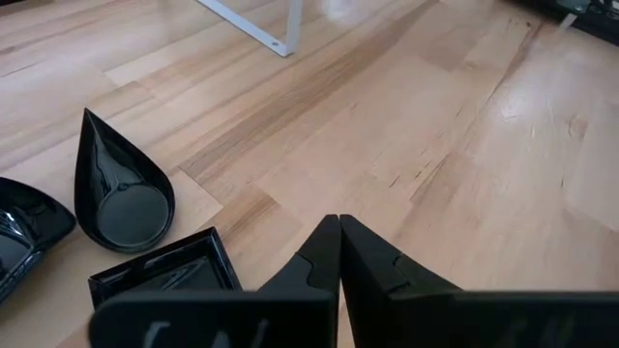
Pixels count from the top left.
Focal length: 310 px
the glossy black teardrop plate seen at x=123, y=187 est. width - 0.066 meters
camera range to the glossy black teardrop plate seen at x=123, y=187 - 0.188 meters
